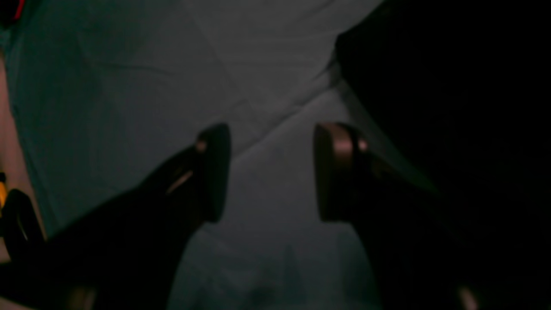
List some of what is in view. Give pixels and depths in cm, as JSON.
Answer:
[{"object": "T-shirt", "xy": [452, 85], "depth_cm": 16.4}]

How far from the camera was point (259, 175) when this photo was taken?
0.693 feet

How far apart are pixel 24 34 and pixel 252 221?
1.441 feet

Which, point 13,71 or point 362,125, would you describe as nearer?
point 362,125

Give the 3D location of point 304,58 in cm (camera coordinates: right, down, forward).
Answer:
(2.1, -8.4, 19.9)

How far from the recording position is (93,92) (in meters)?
0.282

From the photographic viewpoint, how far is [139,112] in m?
0.258

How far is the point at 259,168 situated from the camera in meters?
0.211

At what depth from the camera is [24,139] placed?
0.319m

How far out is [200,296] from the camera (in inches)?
8.94

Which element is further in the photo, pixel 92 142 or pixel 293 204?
pixel 92 142

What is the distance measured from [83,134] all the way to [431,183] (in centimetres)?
37.2

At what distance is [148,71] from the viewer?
25.5 centimetres

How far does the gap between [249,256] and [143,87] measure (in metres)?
0.212

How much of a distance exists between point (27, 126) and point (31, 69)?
8.1 cm

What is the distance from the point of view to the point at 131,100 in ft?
0.858

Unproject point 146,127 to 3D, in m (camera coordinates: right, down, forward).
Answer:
(-0.146, -0.032, 0.253)
